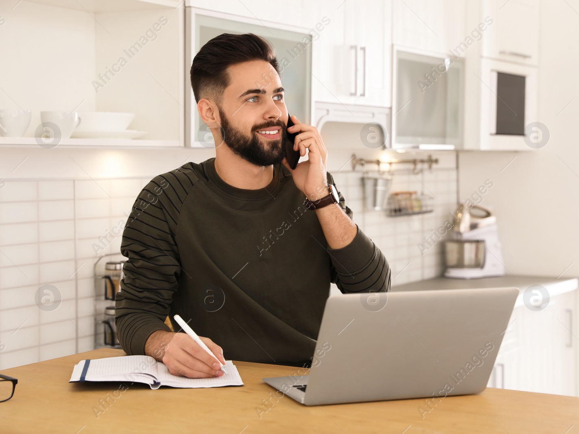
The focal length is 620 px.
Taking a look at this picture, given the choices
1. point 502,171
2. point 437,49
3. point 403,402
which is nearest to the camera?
point 403,402

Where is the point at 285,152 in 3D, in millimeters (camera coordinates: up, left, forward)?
(169, 12, 1631)

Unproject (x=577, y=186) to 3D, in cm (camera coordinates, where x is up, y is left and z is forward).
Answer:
(16, -154, 330)

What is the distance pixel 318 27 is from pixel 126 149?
2.87ft

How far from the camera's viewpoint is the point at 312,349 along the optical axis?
5.02 ft

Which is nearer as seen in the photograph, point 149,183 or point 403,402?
point 403,402

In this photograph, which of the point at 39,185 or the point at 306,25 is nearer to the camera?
the point at 39,185

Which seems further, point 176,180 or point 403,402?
point 176,180

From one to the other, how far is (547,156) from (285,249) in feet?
7.74

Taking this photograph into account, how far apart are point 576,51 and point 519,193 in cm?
82

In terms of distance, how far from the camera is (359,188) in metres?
3.16

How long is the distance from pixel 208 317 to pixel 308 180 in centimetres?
42

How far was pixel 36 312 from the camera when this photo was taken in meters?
1.99

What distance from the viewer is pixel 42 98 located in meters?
1.94

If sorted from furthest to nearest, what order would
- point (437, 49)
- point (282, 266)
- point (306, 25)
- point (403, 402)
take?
point (437, 49) > point (306, 25) > point (282, 266) > point (403, 402)

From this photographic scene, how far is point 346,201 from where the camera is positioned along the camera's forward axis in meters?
3.07

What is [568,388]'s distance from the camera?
3.37m

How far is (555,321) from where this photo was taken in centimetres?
333

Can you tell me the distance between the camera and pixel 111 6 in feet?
6.36

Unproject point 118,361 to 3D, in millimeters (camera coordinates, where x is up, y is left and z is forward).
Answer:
(-284, 336, 1218)

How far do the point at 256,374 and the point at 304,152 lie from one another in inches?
24.9

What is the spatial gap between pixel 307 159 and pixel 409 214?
1827mm

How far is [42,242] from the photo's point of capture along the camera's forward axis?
2.00m
